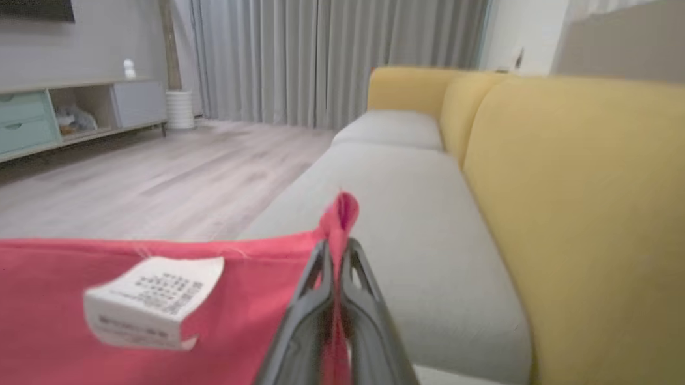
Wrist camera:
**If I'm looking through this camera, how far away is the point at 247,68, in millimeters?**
~3678 millimeters

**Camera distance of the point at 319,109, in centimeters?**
~367.3 centimeters

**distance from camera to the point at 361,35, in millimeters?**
~3358 millimeters

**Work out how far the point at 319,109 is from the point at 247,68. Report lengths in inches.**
~35.9 inches

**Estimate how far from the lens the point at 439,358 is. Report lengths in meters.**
~0.459 meters

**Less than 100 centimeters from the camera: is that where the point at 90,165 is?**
no

